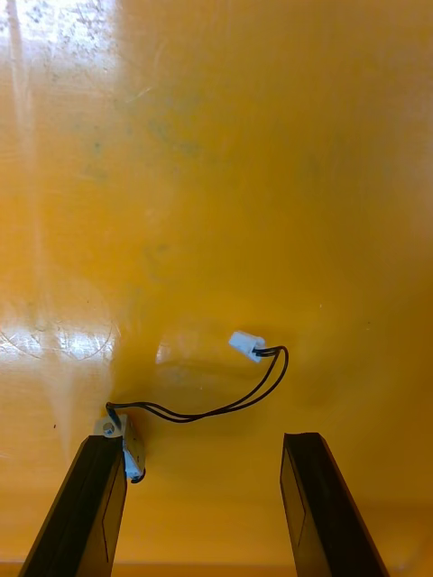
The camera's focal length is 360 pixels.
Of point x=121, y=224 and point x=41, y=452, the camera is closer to point x=121, y=224.
